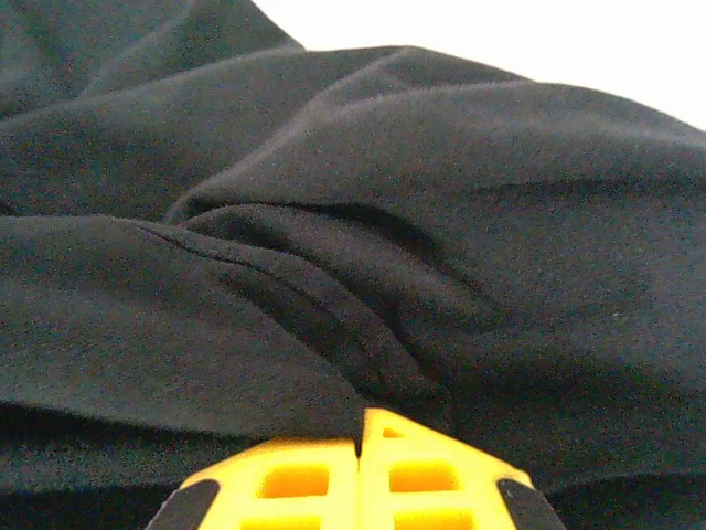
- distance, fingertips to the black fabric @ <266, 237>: 0.054m.
